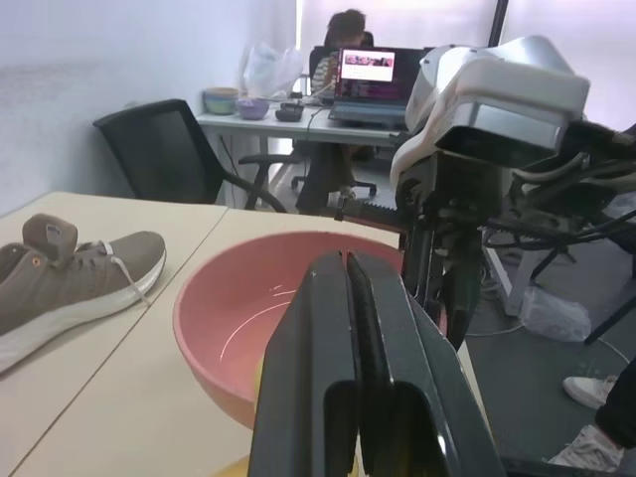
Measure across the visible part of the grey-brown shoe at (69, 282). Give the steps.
Real size ~ 12.9 cm
Edges: (36, 214), (89, 321)
Size in the image = sqrt((89 - 36)**2 + (321 - 214)**2) = 119 px
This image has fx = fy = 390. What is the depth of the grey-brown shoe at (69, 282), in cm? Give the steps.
Depth = focal length * real size / size in the image = 390 * 12.9 / 119 = 42.3 cm
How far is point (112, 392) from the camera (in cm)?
36.2
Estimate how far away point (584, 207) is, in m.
0.251
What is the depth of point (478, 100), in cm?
13.7
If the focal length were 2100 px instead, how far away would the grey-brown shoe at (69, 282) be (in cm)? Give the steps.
Depth = focal length * real size / size in the image = 2100 * 12.9 / 119 = 227.6 cm
